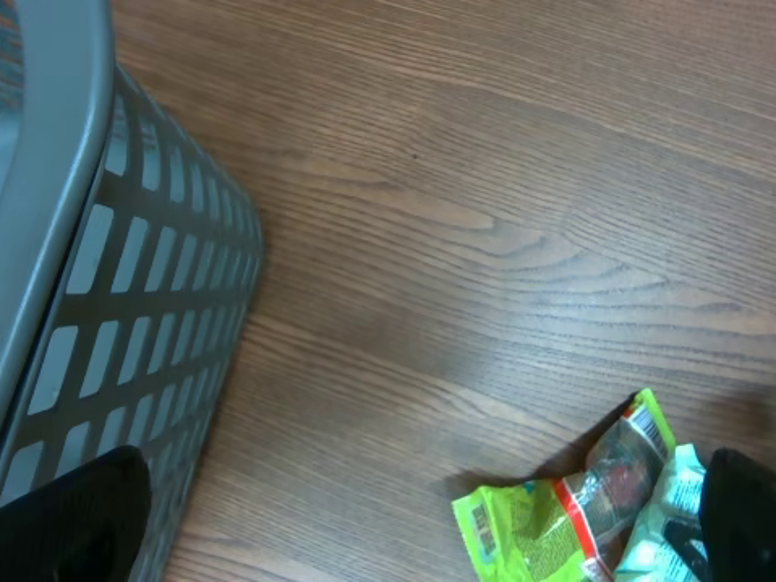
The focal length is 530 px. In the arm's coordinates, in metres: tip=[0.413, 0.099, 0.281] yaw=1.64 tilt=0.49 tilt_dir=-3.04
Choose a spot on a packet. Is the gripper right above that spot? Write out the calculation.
Packet: at (543, 527)
Spot straight below the gripper: (424, 354)
Error right in the picture ≈ 0.078 m
Error up in the picture ≈ -0.107 m
Picture right, in the arm's axes = (cos(yaw), sin(yaw)) = (cos(1.64), sin(1.64)) = (-0.069, 0.998)
Picture up, in the arm's axes = (-sin(yaw), cos(yaw)) = (-0.998, -0.069)
Move = error right · picture right + error up · picture up = 0.078 · (-0.069, 0.998) + (-0.107) · (-0.998, -0.069) = (0.101, 0.085) m
New position = tip + move = (0.413, 0.099) + (0.101, 0.085) = (0.514, 0.184) m
Distance to move = √(0.101² + 0.085²) = 0.132 m
Lined up (within 0.02 m)? 0.132 ≥ 0.02, so no
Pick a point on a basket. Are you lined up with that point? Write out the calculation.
Basket: at (80, 234)
Spot straight below the gripper: (424, 354)
Error right in the picture ≈ -0.071 m
Error up in the picture ≈ 0.046 m
Picture right, in the arm's axes = (cos(yaw), sin(yaw)) = (cos(1.64), sin(1.64)) = (-0.069, 0.998)
Picture up, in the arm's axes = (-sin(yaw), cos(yaw)) = (-0.998, -0.069)
Move = error right · picture right + error up · picture up = -0.071 · (-0.069, 0.998) + 0.046 · (-0.998, -0.069) = (-0.041, -0.074) m
New position = tip + move = (0.413, 0.099) + (-0.041, -0.074) = (0.372, 0.025) m
Distance to move = √((-0.041)² + (-0.074)²) = 0.085 m
Lined up (within 0.02 m)? 0.085 ≥ 0.02, so no
